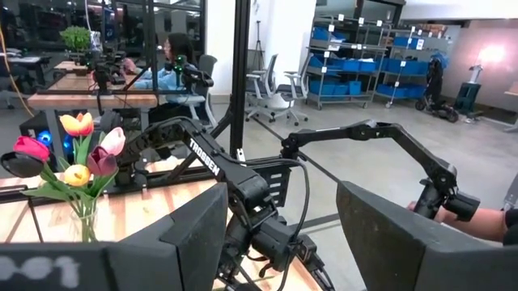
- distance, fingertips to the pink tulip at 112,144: 386 mm.
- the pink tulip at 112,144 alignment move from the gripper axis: 244 mm left / 79 mm down.
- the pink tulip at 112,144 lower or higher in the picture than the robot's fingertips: Higher.
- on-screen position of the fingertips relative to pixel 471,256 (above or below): Above.
